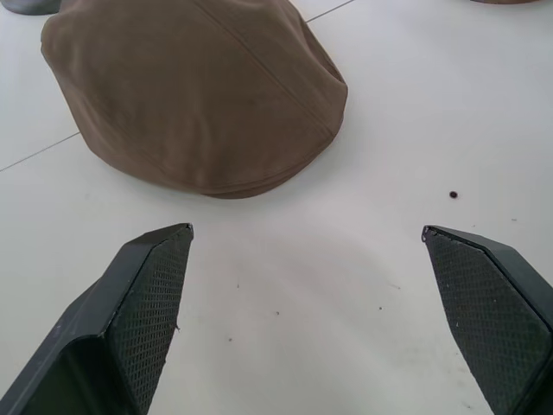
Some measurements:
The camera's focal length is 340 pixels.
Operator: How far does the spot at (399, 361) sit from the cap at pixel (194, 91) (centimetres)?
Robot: 19.2
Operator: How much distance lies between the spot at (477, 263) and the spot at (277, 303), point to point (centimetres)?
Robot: 12.4
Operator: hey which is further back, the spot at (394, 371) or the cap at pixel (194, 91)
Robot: cap at pixel (194, 91)
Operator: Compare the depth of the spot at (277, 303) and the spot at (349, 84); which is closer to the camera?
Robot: spot at (277, 303)
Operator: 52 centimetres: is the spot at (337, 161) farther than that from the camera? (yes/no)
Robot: no
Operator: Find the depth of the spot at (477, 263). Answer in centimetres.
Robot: 7.7
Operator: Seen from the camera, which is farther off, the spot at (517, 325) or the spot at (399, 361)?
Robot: spot at (399, 361)
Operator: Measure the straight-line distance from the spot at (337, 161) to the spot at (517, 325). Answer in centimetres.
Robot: 19.1
